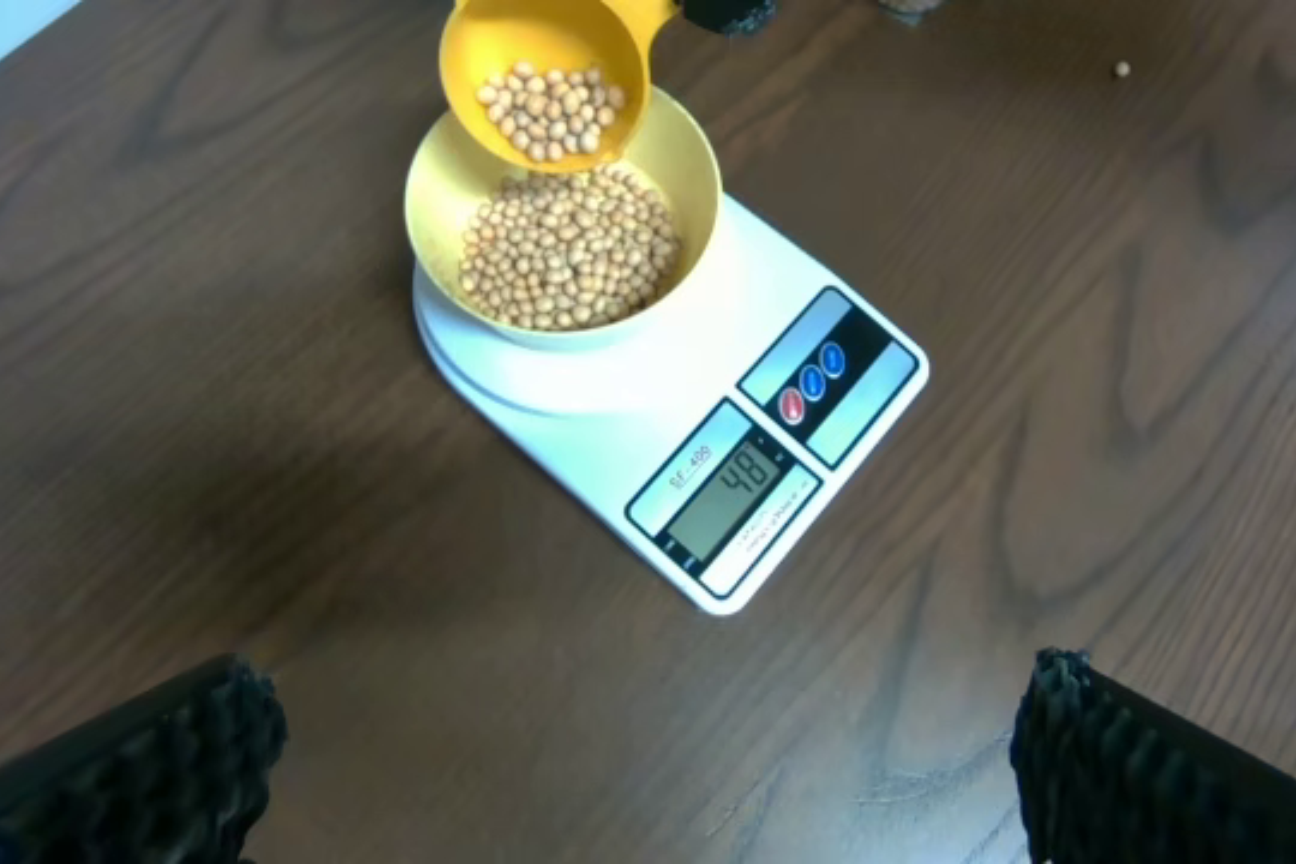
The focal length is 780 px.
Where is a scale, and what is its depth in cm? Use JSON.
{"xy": [704, 428], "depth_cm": 32.8}
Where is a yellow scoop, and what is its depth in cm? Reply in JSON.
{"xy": [596, 39], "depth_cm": 24.0}
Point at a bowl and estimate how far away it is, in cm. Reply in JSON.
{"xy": [459, 171], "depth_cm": 31.7}
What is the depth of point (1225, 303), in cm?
37.6
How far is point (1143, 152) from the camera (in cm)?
40.5
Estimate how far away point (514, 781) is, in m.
0.301
